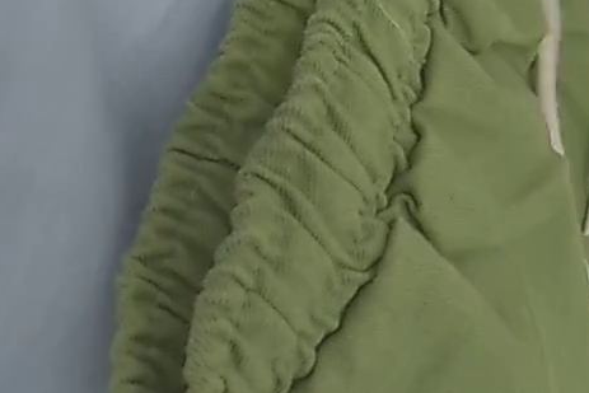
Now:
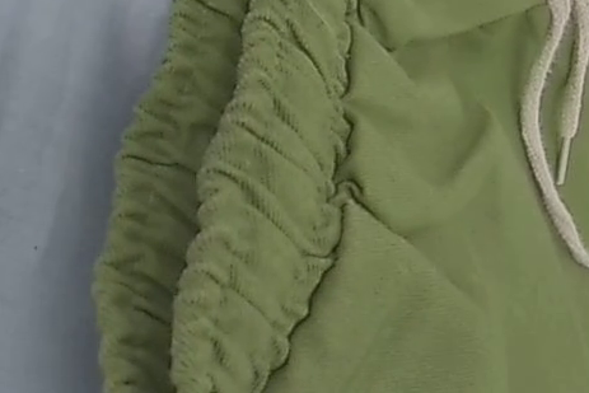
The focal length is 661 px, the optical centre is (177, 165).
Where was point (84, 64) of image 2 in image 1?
[65, 99]
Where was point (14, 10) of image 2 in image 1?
out of view
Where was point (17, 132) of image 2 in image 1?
out of view
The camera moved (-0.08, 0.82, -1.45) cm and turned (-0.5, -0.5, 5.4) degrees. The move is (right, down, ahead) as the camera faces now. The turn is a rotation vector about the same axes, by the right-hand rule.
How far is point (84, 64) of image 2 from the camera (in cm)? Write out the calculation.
Same point in image 1: (65, 99)
Lens distortion: small
Corrected for the turn = (65, 99) rotated by (0.5, 0.5, -5.4) degrees = (65, 104)
Shift in y = 104 - 64 = 40 px
Pixels from centre = 104 - 165 = -61 px
Depth = (focal length * move down - pixels from centre * move ahead) / shift = (661 * 0.82 - (-61) * (-1.45)) / 40 = (542.02 - 88.45) / 40 = 453.57 / 40 = 11.3 cm
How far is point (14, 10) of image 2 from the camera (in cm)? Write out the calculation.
Same point in image 1: out of view, so can't triangulate
Depth by eye ≈ 10.2 cm
